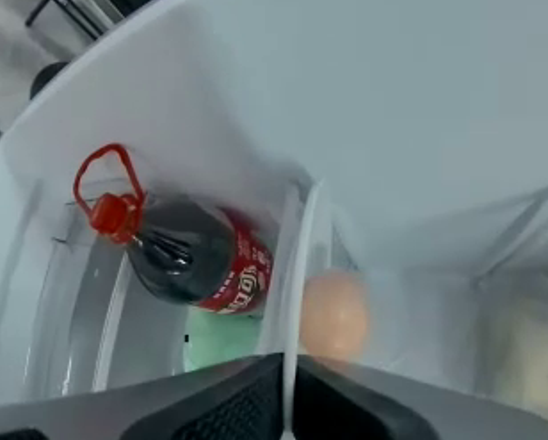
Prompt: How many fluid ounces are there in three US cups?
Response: There are 24 US fluid ounces in three US cups.

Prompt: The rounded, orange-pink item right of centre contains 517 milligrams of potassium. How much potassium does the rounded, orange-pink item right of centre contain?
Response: The item contains 517 milligrams of potassium.

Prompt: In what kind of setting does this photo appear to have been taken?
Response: The photo shows a white interior with compartments, which appears to be an open refrigerator.

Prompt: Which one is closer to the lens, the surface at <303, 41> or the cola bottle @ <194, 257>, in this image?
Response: surface at <303, 41>

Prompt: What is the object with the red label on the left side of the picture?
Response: A bottle of dark soda

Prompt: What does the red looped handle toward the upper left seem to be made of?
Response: Plastic

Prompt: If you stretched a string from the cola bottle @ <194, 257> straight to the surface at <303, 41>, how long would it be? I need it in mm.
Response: 180

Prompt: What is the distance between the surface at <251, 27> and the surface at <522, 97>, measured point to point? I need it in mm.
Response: 124

